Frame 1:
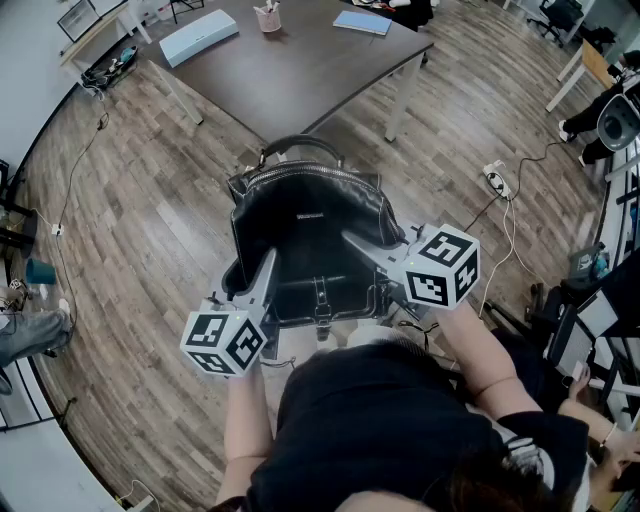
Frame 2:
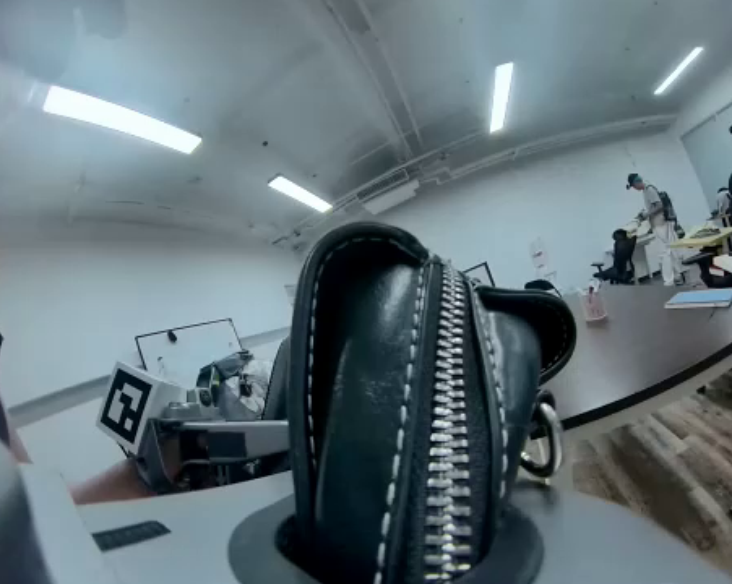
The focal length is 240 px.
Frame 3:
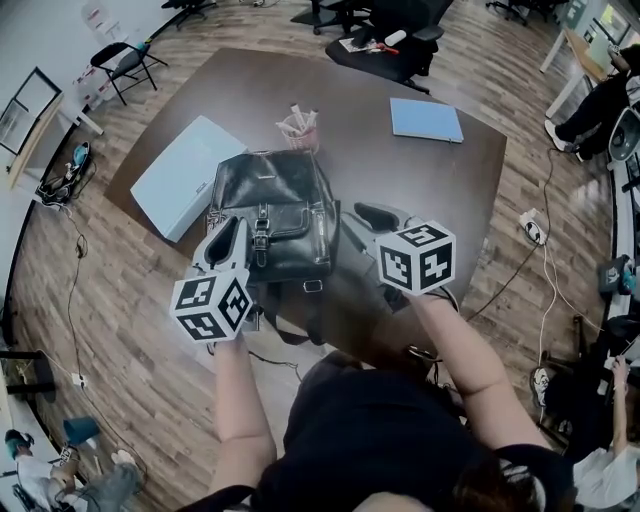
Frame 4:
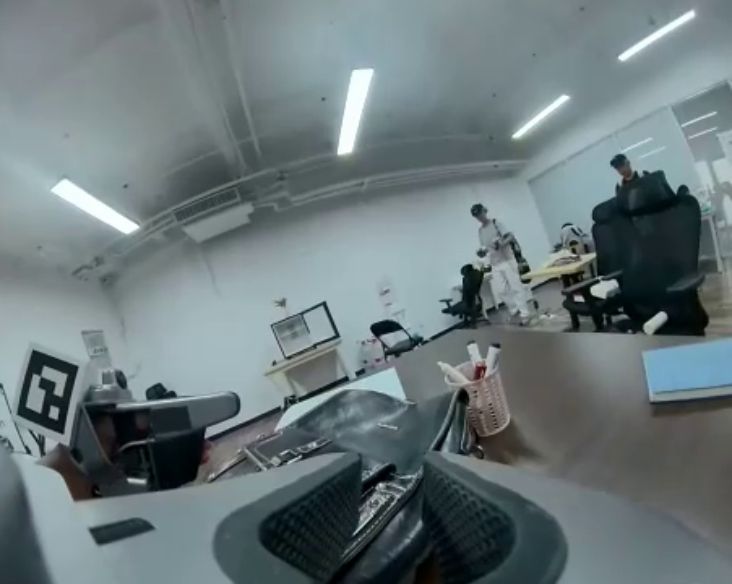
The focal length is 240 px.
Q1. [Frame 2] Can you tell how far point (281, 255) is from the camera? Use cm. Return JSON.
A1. {"value_cm": 473}

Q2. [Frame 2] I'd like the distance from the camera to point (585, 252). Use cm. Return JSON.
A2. {"value_cm": 322}

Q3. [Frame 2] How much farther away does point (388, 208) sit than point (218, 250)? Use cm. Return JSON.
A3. {"value_cm": 139}

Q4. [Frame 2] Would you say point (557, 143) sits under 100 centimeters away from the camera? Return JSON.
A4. {"value": false}

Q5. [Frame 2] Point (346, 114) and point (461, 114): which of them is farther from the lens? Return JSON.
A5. {"value": "point (461, 114)"}

